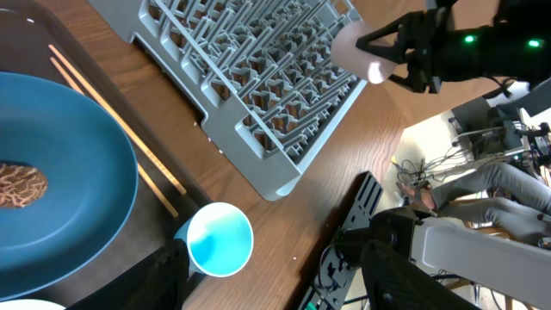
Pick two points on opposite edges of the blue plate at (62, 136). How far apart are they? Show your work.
Real size ≈ 18.3 cm
Edge pixels: (68, 89), (68, 274)
Size in pixels = 274 − 89 = 185 px
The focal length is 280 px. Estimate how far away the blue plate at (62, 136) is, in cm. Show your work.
Distance from the camera = focal length × real size ÷ size in pixels = 280 × 18.3 ÷ 185 = 27.7 cm
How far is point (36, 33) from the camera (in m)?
0.332
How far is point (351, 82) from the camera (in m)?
0.706
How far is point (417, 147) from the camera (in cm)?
279.7
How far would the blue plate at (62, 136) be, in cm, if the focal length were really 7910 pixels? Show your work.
Distance from the camera = focal length × real size ÷ size in pixels = 7910 × 18.3 ÷ 185 = 782.4 cm
